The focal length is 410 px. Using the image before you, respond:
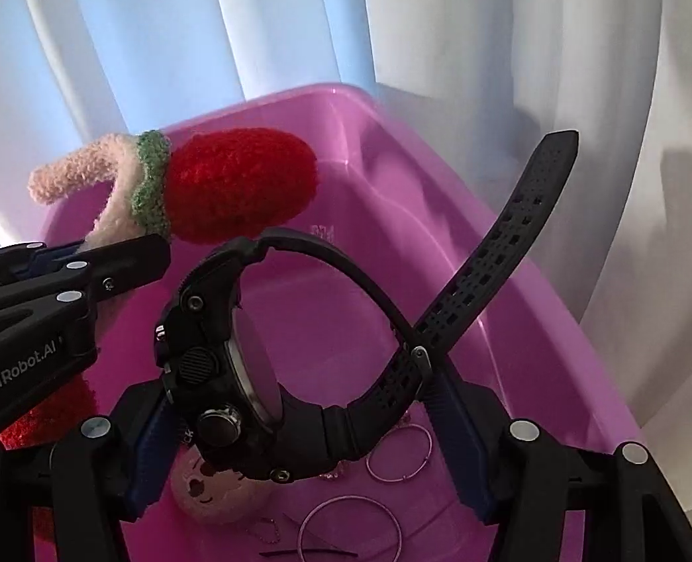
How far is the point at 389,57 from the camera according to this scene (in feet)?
1.053

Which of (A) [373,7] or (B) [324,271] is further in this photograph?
(B) [324,271]

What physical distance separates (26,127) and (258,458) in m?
0.364

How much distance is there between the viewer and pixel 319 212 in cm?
41.1

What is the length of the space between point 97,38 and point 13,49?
0.091 m

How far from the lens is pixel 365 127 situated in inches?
12.40

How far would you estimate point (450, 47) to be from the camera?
30.0cm

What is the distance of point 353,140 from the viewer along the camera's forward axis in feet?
1.142

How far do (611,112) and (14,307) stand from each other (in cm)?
43.7

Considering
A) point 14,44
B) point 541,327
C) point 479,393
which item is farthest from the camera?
point 14,44

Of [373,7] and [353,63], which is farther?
[353,63]

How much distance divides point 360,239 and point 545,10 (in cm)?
28.7

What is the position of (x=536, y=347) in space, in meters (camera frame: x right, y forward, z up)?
(0.088, 0.172, -0.031)

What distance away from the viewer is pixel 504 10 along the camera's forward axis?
0.283 metres

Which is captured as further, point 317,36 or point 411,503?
point 317,36

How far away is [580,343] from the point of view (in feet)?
0.517

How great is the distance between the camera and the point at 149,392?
9.3cm

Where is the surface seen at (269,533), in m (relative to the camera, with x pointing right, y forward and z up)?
(-0.056, 0.276, -0.201)

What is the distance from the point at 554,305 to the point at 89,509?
0.185 metres

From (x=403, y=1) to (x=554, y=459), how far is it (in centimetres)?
32.7

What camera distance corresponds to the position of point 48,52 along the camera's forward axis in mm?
241

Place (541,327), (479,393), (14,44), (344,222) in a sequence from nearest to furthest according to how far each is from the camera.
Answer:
(479,393)
(541,327)
(14,44)
(344,222)

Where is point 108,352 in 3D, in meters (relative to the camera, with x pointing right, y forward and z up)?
(-0.159, 0.241, -0.051)
